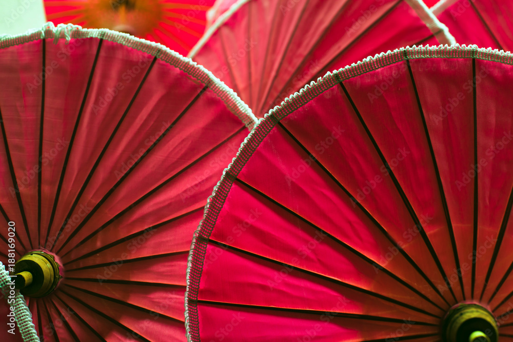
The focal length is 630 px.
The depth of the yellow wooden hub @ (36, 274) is 41.3 inches.
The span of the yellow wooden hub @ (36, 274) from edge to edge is 3.0 inches.
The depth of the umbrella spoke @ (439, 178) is 35.6 inches.
